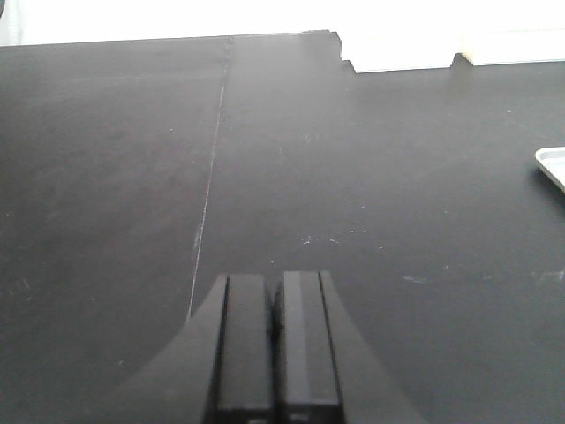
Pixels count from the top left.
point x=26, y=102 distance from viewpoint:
56.6 cm
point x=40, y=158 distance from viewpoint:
45.2 cm
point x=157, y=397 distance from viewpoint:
6.7 cm
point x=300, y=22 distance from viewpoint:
76.0 cm
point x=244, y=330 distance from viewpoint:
8.9 cm
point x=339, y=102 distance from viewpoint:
52.9 cm
